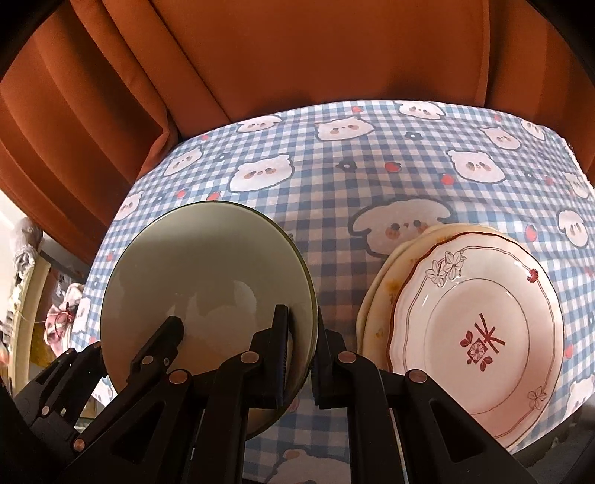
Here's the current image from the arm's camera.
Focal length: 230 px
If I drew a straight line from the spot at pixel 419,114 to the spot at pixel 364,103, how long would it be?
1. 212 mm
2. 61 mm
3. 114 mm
3.

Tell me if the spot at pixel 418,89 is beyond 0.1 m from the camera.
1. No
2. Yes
2.

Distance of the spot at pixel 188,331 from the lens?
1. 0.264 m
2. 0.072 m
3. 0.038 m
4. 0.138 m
4.

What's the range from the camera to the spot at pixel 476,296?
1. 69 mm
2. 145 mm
2.

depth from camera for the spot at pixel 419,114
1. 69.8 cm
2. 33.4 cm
2.

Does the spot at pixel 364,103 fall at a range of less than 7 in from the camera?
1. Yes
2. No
2.

